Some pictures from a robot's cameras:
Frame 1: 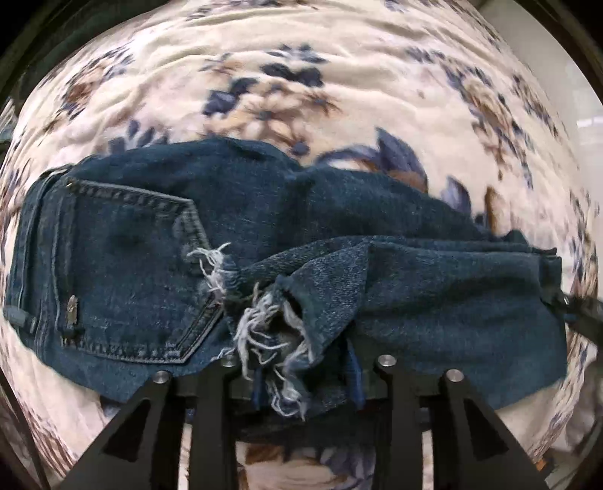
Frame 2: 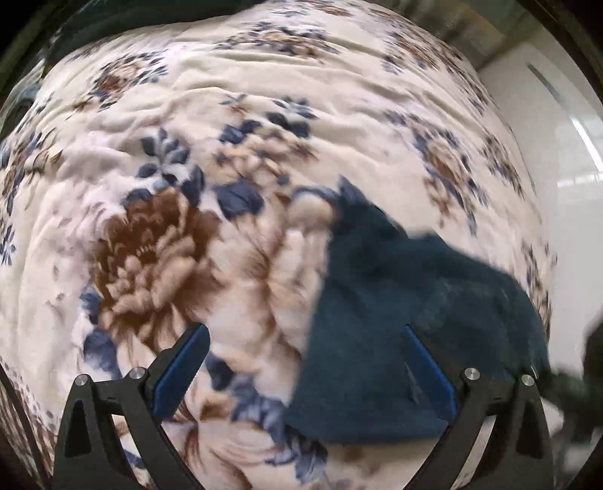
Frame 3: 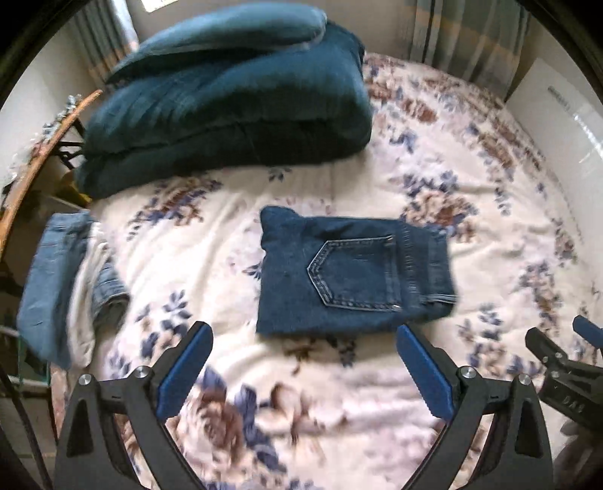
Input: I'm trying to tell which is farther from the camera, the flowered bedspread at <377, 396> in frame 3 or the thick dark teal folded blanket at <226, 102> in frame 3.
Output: the thick dark teal folded blanket
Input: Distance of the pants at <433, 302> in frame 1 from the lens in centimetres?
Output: 10.8 cm
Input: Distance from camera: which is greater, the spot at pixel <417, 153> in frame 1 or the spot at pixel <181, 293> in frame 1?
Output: the spot at pixel <417, 153> in frame 1
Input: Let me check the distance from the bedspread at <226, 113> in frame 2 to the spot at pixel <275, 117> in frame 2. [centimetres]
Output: 6.0 cm
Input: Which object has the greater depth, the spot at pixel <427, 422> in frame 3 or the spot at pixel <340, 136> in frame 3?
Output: the spot at pixel <340, 136> in frame 3
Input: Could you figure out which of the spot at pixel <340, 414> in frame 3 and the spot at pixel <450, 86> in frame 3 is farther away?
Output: the spot at pixel <450, 86> in frame 3
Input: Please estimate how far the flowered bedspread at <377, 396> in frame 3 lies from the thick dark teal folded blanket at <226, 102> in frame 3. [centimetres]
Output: 54.1 cm
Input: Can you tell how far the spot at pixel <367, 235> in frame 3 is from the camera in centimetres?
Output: 32.2 cm
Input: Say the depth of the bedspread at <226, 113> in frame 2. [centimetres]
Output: 22.3 cm
